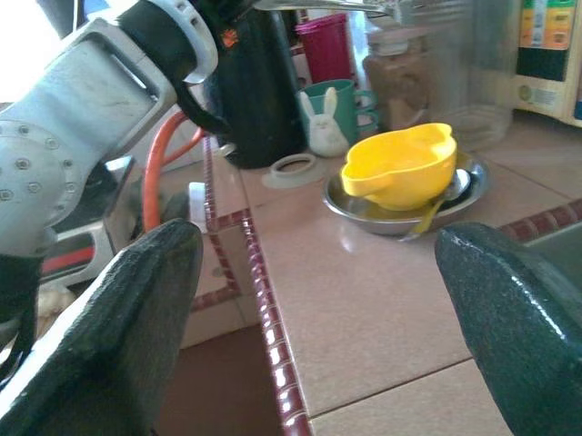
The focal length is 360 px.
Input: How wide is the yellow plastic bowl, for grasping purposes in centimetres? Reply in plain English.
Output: 10.7 centimeters
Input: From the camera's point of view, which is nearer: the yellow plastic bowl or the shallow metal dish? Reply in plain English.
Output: The closer one is the shallow metal dish.
